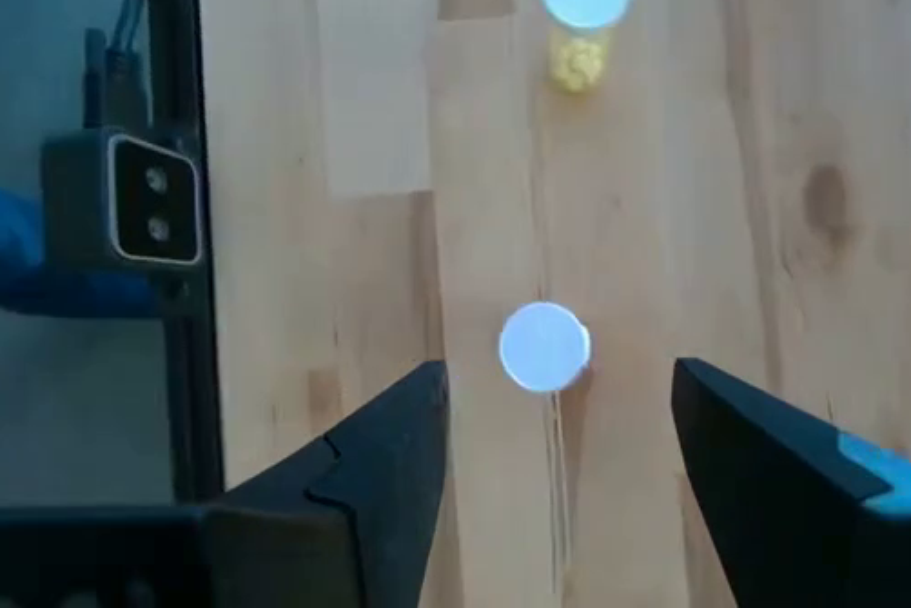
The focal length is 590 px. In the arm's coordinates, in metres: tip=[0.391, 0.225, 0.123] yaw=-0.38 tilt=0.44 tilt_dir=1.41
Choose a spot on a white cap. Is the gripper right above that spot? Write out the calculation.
White cap: at (545, 342)
Going straight down, the gripper lands at: (573, 361)
Gap right in the picture ≈ -0.009 m
Gap up in the picture ≈ 0.005 m
Picture right, in the arm's axes = (cos(yaw), sin(yaw)) = (cos(-0.38), sin(-0.38)) = (0.929, -0.371)
Picture up, in the arm's axes = (-sin(yaw), cos(yaw)) = (0.371, 0.929)
Move = gap right × picture right + gap up × picture up = -0.009 × (0.929, -0.371) + 0.005 × (0.371, 0.929) = (-0.007, 0.008) m
Goal = tip + move = (0.391, 0.225) + (-0.007, 0.008) = (0.384, 0.233) m
Length of the move = √((-0.007)² + 0.008²) = 0.011 m
Lined up (within 0.02 m)? 0.011 < 0.02, so yes
